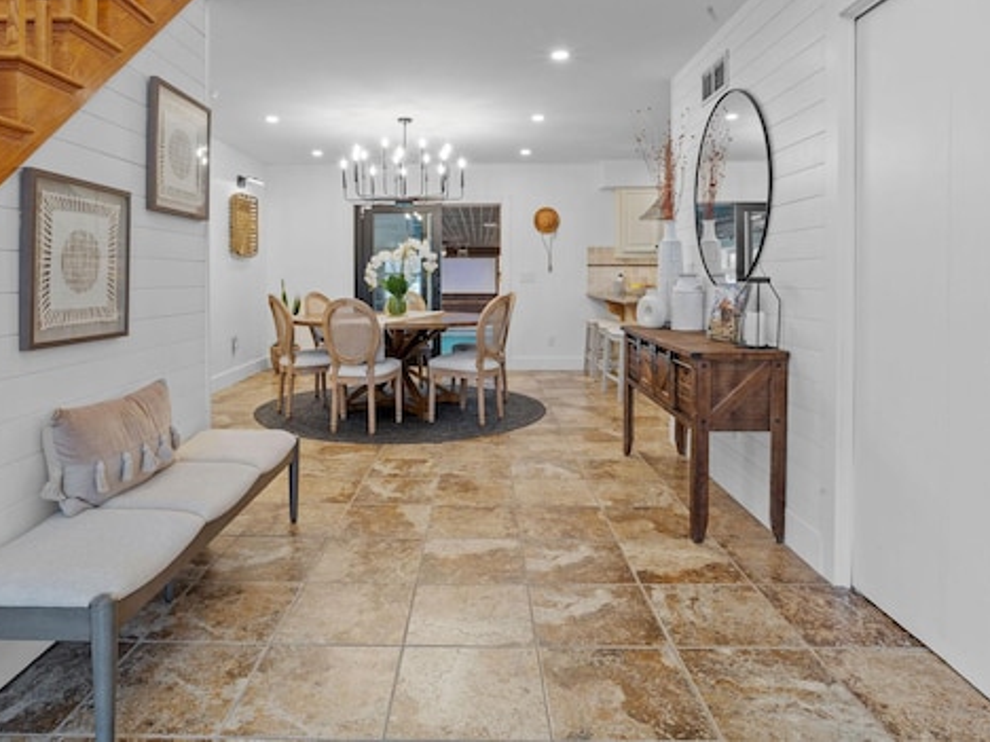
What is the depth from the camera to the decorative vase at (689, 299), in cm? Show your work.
Edge pixels: (688, 274), (686, 331)
Real span across the line of sight: about 29.9 cm
Apparent span = sqrt((688 - 686)^2 + (331 - 274)^2) = 57 px
Focal length: about 650 px
Distance = focal length * real span / apparent span = 650 * 29.9 / 57 = 341.0 cm
